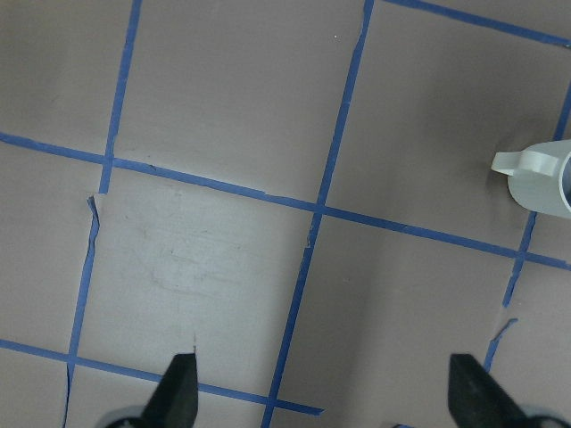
Query: How far across, left or right, is the cup @ x=539, y=174 from the jaws? (in cm) A rough figure will do.
Result: Should be 23 cm right.
Query: In the gripper's frame of reference, is the cup @ x=539, y=174 up or down from the jaws' axis, and how much? (in cm) A rough figure will do.
Result: Nudge it 7 cm up.
Query: What's the approach-axis offset to the cup @ x=539, y=174 from the fingertips? (in cm) A rough figure will do.
Result: Roughly 24 cm ahead of the tips.
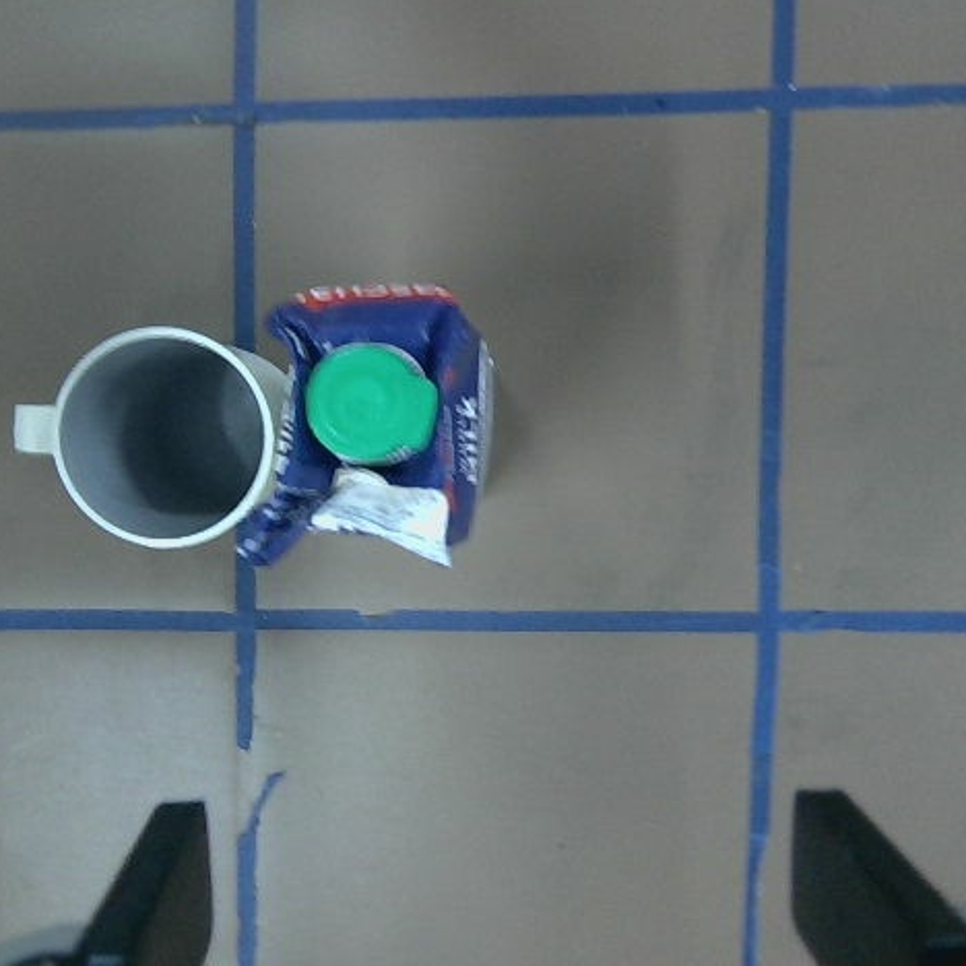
Query: In the gripper's frame of reference, is the milk up or down from the jaws' axis, and how much? (in cm) A rough figure will do.
Result: Nudge it 6 cm up.
Query: What's the approach-axis offset to the milk from the fingertips? (in cm) A rough figure will do.
Result: Roughly 10 cm ahead of the tips.
